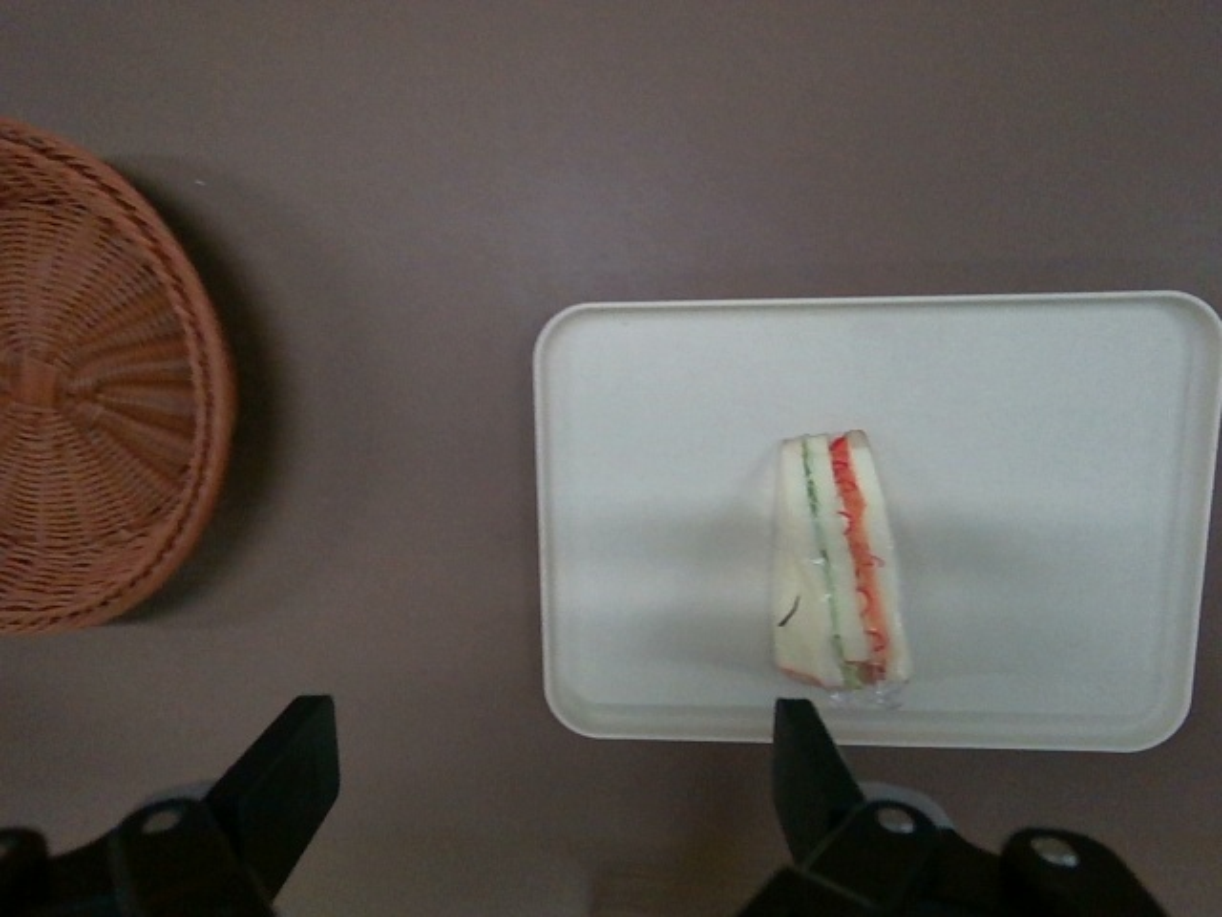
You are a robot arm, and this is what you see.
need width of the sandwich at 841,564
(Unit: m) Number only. 0.070
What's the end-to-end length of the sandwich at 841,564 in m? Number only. 0.148
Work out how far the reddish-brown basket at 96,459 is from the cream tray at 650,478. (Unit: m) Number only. 0.349
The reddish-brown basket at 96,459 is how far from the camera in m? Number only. 0.464
